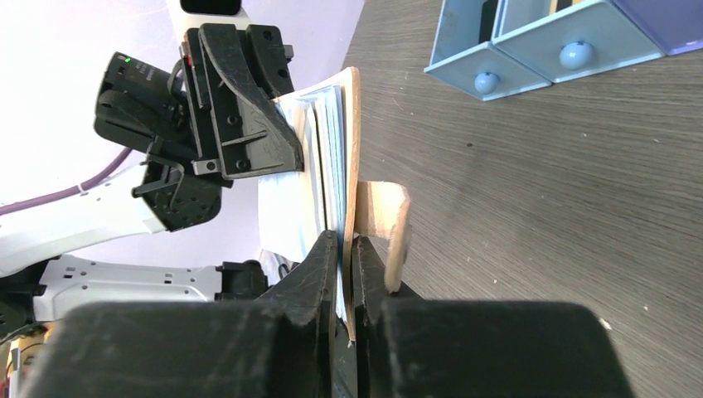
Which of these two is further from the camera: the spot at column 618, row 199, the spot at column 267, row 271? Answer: The spot at column 267, row 271
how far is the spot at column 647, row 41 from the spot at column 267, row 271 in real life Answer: 0.696 meters
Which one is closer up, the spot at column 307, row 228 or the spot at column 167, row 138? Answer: The spot at column 307, row 228
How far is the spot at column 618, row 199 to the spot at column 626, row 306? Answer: 0.068 meters
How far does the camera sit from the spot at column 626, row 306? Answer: 0.215 meters
